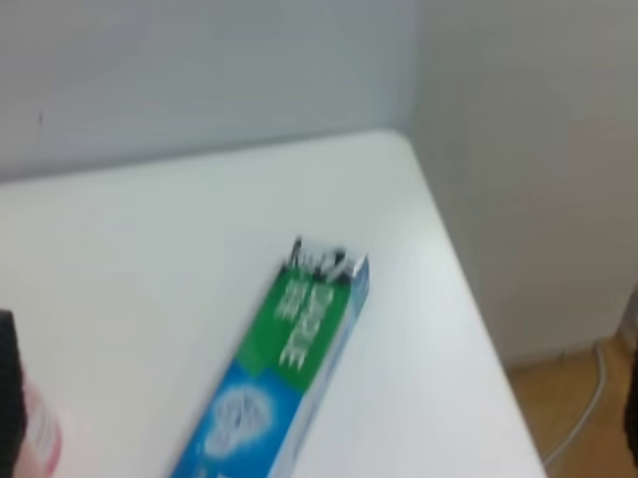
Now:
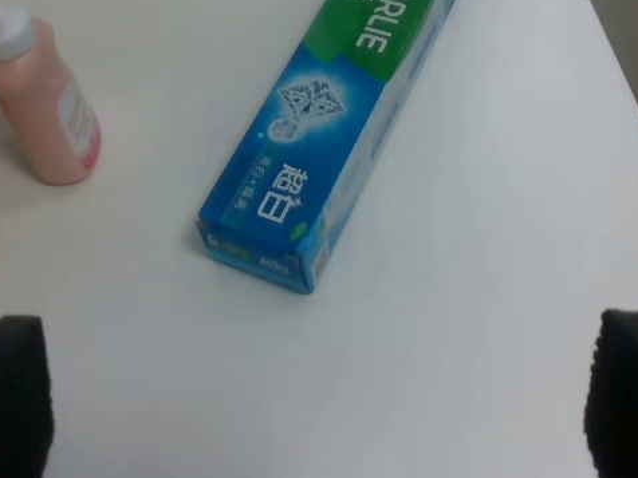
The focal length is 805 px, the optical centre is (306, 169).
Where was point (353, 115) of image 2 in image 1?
[275, 429]
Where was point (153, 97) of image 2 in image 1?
[109, 398]
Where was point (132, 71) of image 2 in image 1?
[91, 373]
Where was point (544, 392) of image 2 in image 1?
out of view
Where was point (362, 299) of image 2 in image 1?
out of view
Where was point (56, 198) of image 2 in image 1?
out of view
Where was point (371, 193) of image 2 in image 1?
out of view
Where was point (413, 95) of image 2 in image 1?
[330, 392]
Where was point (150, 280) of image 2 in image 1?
out of view
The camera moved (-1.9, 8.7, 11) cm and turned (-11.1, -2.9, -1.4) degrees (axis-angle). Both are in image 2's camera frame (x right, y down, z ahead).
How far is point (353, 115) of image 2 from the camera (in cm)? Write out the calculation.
Match in image 1: (275, 429)
Lens distortion: small
Corrected for the turn = (275, 429) rotated by (11.1, 2.9, 1.4) degrees = (312, 265)
Disparity in y = 265 - 115 = 150 px
Pixels from centre = 265 - 169 = 96 px
Depth = (focal length * move down - pixels from centre * move ahead) / disparity = (805 * 8.7 - 96 * 11) / 150 = (7003.5 - 1056) / 150 = 5947.5 / 150 = 39.6 cm
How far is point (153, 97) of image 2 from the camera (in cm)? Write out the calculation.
Match in image 1: (109, 398)
Lens distortion: small
Corrected for the turn = (109, 398) rotated by (11.1, 2.9, 1.4) degrees = (154, 231)
Disparity in y = 231 - 97 = 134 px
Pixels from centre = 231 - 169 = 62 px
Depth = (focal length * move down - pixels from centre * move ahead) / disparity = (805 * 8.7 - 62 * 11) / 134 = (7003.5 - 682) / 134 = 6321.5 / 134 = 47.2 cm
